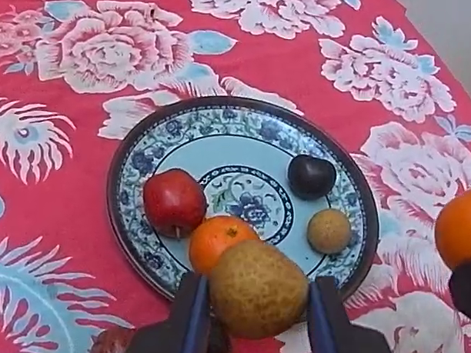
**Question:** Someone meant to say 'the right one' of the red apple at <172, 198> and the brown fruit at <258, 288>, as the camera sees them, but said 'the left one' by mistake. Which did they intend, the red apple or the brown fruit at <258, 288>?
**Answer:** the brown fruit

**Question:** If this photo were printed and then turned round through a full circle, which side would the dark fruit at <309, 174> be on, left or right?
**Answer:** right

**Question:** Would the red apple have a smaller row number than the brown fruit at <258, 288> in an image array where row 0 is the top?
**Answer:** yes

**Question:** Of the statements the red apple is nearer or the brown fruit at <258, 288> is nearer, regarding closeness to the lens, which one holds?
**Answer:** the brown fruit is nearer

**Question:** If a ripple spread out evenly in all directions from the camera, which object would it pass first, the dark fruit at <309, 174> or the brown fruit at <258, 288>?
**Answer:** the brown fruit

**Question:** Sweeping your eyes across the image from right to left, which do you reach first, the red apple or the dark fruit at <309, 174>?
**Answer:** the dark fruit

